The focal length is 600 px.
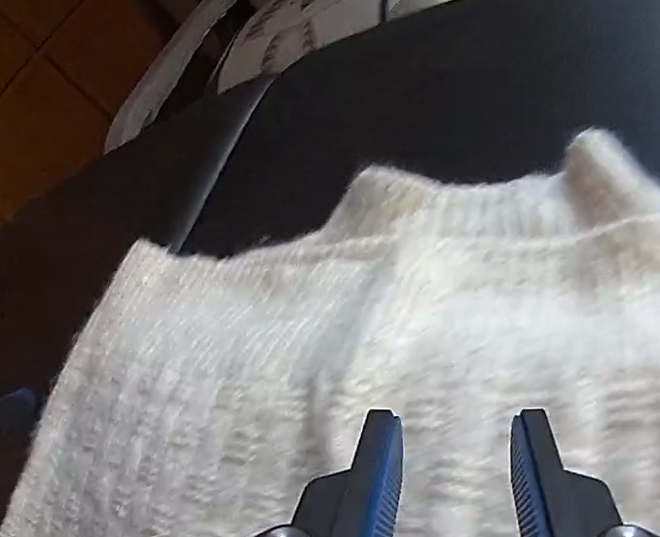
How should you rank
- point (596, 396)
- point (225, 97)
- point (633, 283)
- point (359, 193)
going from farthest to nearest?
point (225, 97) > point (359, 193) > point (633, 283) > point (596, 396)

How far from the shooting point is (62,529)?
0.858 ft

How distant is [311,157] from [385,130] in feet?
0.207

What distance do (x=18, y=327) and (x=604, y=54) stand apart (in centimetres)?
66.0

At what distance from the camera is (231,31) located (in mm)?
1074

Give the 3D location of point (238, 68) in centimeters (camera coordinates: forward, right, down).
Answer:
(88.7, -15.1, -30.5)

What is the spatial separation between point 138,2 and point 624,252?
1689mm

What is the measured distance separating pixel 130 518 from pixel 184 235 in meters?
0.268

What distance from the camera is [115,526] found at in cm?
23.3

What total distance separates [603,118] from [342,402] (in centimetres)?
18.0

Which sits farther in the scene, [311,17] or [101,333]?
[311,17]

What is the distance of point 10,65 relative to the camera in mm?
1250

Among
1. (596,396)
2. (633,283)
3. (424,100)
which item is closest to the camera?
(596,396)

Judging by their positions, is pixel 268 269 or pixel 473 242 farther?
pixel 268 269

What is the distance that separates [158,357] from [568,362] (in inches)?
7.57

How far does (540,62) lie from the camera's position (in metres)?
0.307

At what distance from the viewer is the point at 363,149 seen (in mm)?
365

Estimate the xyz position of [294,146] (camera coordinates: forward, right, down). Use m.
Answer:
(0.427, -0.027, -0.087)

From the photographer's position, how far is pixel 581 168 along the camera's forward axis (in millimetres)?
219

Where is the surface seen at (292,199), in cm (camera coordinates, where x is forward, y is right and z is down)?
(38.5, -2.5, -4.4)

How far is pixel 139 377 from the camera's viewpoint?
0.912 feet

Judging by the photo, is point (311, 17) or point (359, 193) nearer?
point (359, 193)

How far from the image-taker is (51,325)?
56.6 centimetres
